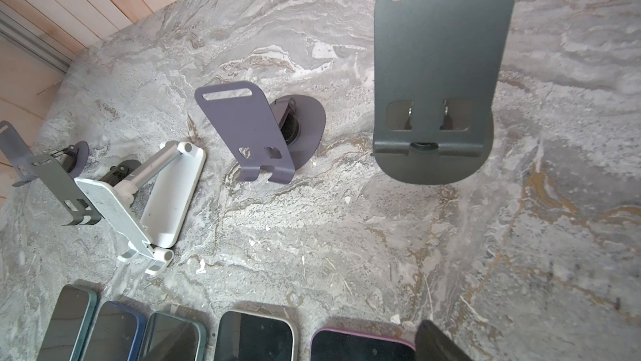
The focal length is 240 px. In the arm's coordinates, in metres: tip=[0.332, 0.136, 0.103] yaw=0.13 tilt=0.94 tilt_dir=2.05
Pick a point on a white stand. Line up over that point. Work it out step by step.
White stand: at (164, 202)
Where the gripper would land: (356, 321)
Error right in the picture ≈ -0.207 m
Error up in the picture ≈ 0.112 m
Picture right, in the arm's axes = (cos(yaw), sin(yaw)) = (cos(0.13), sin(0.13)) = (0.992, 0.130)
Picture up, in the arm's axes = (-sin(yaw), cos(yaw)) = (-0.130, 0.992)
Move = error right × picture right + error up × picture up = -0.207 × (0.992, 0.130) + 0.112 × (-0.130, 0.992) = (-0.220, 0.084) m
Target = tip + move = (0.332, 0.136) + (-0.220, 0.084) = (0.112, 0.220) m
Length of the move = √((-0.220)² + 0.084²) = 0.235 m
Already lined up (within 0.02 m)? 0.235 ≥ 0.02, so no
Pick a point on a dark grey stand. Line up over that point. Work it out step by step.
Dark grey stand: at (441, 33)
Where the gripper would land: (356, 321)
Error right in the picture ≈ 0.072 m
Error up in the picture ≈ 0.122 m
Picture right, in the arm's axes = (cos(yaw), sin(yaw)) = (cos(0.13), sin(0.13)) = (0.992, 0.130)
Picture up, in the arm's axes = (-sin(yaw), cos(yaw)) = (-0.130, 0.992)
Move = error right × picture right + error up × picture up = 0.072 × (0.992, 0.130) + 0.122 × (-0.130, 0.992) = (0.056, 0.130) m
Target = tip + move = (0.332, 0.136) + (0.056, 0.130) = (0.388, 0.266) m
Length of the move = √(0.056² + 0.130²) = 0.142 m
Already lined up (within 0.02 m)? 0.142 ≥ 0.02, so no
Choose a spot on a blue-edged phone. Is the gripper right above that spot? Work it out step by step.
Blue-edged phone: at (113, 349)
Where the gripper would land: (356, 321)
Error right in the picture ≈ -0.249 m
Error up in the picture ≈ -0.028 m
Picture right, in the arm's axes = (cos(yaw), sin(yaw)) = (cos(0.13), sin(0.13)) = (0.992, 0.130)
Picture up, in the arm's axes = (-sin(yaw), cos(yaw)) = (-0.130, 0.992)
Move = error right × picture right + error up × picture up = -0.249 × (0.992, 0.130) + (-0.028) × (-0.130, 0.992) = (-0.243, -0.060) m
Target = tip + move = (0.332, 0.136) + (-0.243, -0.060) = (0.089, 0.076) m
Length of the move = √((-0.243)² + (-0.060)²) = 0.250 m
Lined up (within 0.02 m)? 0.250 ≥ 0.02, so no
